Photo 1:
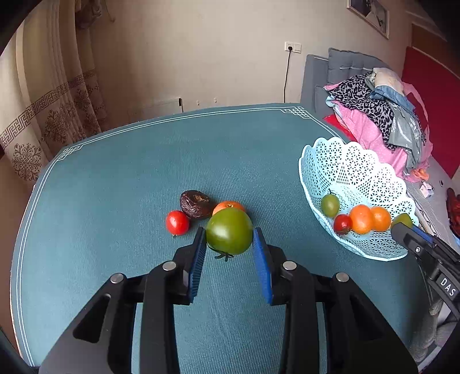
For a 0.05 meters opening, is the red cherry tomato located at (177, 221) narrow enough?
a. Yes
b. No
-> a
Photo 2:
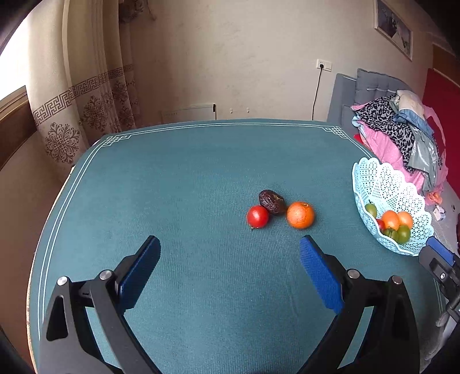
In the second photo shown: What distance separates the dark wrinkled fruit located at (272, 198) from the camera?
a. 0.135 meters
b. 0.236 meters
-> b
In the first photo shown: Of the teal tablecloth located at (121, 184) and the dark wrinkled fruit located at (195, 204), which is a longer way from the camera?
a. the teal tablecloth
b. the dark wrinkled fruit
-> a
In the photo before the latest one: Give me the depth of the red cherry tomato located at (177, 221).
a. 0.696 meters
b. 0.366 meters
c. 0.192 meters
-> c
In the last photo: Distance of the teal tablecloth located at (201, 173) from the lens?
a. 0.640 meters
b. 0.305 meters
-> b
